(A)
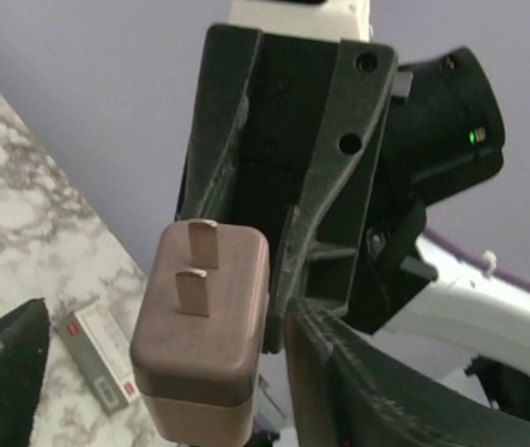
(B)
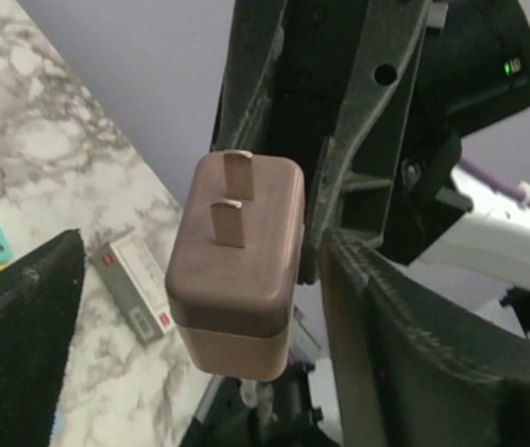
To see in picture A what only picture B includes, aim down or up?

down

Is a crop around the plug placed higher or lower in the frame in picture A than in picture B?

lower

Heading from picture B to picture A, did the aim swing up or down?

up

